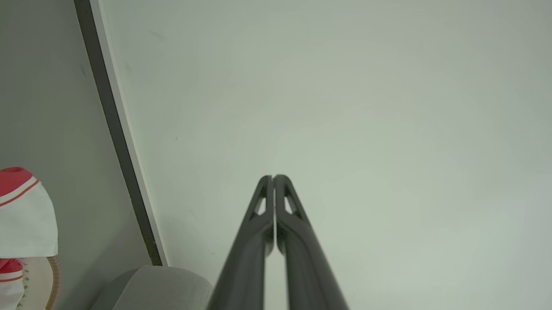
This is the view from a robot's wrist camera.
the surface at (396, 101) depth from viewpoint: 66.1 cm
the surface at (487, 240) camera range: 86.2 cm
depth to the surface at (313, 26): 58.6 cm
